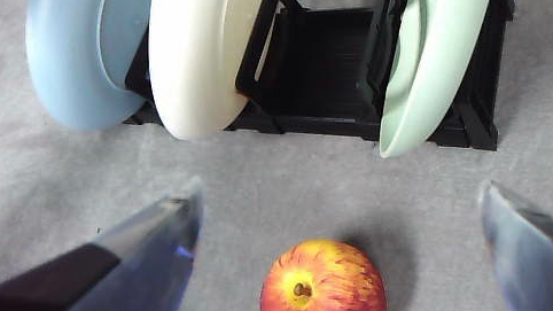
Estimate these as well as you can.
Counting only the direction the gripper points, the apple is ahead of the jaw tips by 120 millimetres.
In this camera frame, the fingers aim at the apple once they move down.
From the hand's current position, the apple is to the left.
